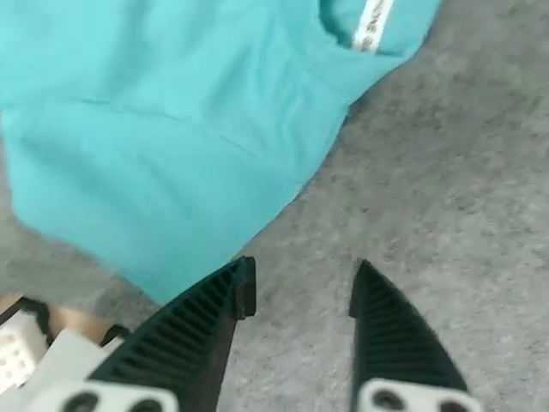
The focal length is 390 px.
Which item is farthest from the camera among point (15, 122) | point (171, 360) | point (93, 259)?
point (93, 259)

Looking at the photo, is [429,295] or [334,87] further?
[429,295]

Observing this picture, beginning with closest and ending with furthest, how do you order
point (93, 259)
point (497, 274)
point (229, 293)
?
point (229, 293) → point (93, 259) → point (497, 274)

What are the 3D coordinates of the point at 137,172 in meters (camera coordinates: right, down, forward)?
(-0.075, -0.017, 0.201)

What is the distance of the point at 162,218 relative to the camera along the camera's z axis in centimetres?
21.0

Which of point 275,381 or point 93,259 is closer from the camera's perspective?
point 93,259

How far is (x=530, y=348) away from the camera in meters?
0.263

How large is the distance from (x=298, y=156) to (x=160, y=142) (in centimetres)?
7.0

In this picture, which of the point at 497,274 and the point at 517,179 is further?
the point at 497,274

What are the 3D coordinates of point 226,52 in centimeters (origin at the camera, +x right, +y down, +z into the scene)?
(-2.7, -7.3, 18.3)

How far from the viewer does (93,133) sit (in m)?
0.192

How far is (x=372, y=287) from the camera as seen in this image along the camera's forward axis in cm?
11.2

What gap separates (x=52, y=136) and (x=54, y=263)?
0.233 feet

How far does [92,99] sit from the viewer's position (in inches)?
7.33

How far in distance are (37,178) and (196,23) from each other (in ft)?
0.367

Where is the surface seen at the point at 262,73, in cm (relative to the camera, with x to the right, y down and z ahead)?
(-1.0, -6.4, 18.7)

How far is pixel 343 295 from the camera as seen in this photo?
0.237 m

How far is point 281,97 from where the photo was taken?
0.630 feet

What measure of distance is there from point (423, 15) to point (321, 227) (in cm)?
11.4

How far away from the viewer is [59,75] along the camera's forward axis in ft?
0.595

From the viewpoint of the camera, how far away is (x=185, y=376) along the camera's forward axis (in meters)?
0.082

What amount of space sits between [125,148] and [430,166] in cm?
16.0

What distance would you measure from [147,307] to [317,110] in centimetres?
14.9
